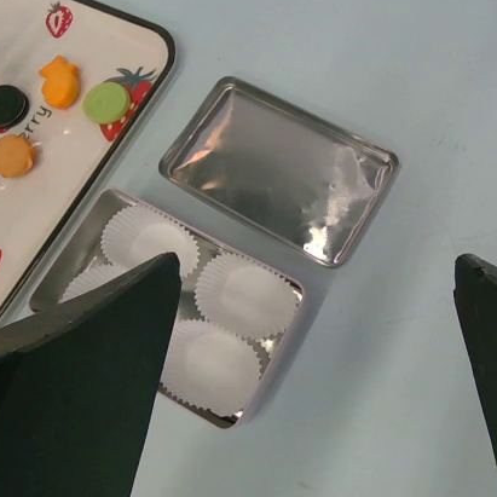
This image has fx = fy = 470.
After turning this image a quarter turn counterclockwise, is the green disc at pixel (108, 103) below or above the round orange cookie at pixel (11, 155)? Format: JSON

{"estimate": "above"}

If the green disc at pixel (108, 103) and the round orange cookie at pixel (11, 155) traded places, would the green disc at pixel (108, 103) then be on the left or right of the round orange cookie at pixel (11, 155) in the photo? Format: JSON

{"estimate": "left"}

